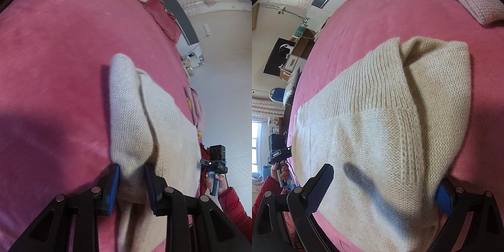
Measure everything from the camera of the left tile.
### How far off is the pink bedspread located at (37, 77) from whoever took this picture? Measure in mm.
70

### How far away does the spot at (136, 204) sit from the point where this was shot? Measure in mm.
111

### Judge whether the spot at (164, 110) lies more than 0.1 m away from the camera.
yes

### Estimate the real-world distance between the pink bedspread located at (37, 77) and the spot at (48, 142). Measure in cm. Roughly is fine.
5

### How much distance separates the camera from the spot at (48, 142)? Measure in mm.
72

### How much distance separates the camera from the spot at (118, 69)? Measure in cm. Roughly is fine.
12

